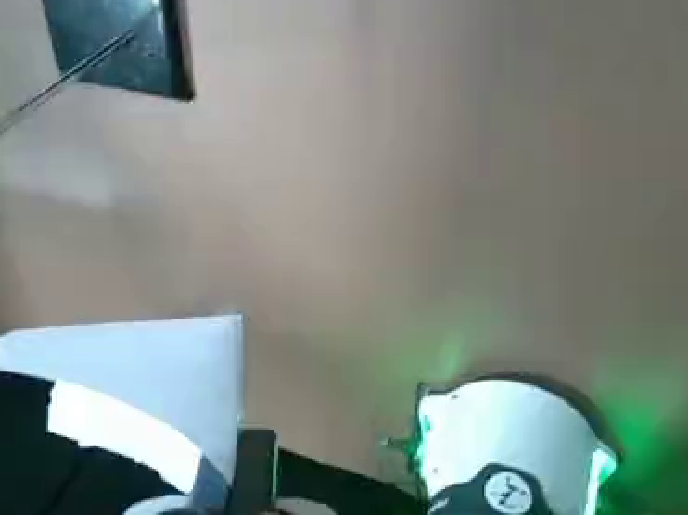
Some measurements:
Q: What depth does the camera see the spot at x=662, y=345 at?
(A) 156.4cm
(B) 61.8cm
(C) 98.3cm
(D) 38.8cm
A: B
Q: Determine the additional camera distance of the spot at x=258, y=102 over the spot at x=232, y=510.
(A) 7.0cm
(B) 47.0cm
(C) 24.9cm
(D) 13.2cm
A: B
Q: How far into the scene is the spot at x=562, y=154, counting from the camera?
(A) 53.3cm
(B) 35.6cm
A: A
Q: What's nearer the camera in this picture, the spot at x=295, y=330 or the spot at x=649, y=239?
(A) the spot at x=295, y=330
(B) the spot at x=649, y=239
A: B
